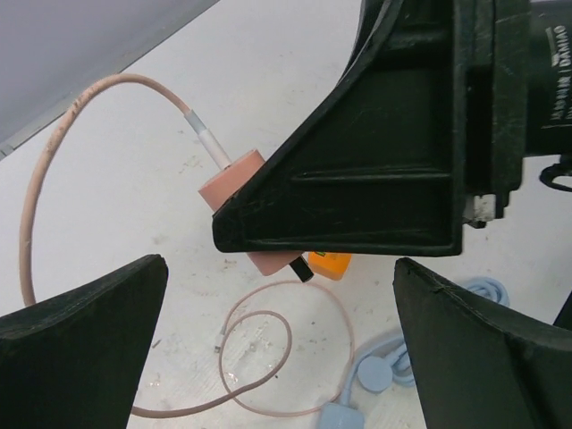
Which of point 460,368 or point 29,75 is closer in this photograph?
point 460,368

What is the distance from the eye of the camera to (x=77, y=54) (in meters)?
0.57

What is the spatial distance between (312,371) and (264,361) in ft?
0.18

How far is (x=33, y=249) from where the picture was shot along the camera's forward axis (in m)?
0.50

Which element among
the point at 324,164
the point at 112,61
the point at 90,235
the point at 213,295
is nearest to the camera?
the point at 324,164

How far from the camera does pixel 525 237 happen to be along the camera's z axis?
504mm

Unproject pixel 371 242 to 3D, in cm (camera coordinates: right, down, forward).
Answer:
(2.7, 0.9, 12.3)

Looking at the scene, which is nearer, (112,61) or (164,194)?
(164,194)

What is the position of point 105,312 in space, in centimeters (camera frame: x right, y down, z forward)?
(-4.8, 2.6, 10.2)

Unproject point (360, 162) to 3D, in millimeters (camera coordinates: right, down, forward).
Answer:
(24, -16, 122)

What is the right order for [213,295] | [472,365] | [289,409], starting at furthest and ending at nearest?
[213,295] > [289,409] > [472,365]

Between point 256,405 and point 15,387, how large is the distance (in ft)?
1.30

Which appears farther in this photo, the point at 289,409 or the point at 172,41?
the point at 172,41

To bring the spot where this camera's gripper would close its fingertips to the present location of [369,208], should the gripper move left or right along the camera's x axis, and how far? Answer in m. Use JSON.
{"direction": "right", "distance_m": 0.029}

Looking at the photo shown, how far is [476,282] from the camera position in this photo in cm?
46.3

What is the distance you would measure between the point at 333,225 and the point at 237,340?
1.191 ft

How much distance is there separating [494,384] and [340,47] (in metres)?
0.65

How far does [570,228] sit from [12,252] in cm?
73.6

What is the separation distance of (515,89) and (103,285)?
0.13 meters

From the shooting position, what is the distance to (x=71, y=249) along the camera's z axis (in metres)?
0.50

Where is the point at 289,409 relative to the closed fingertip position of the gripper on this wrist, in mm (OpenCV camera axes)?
(6, 197, 273)

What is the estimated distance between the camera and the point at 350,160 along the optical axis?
0.12m

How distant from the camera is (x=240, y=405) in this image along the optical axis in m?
0.42

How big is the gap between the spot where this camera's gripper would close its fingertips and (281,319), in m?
0.33

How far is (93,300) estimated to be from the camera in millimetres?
97

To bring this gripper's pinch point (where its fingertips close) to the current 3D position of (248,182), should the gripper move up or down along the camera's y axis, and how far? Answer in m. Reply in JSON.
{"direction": "up", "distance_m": 0.029}

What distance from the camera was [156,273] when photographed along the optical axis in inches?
5.47
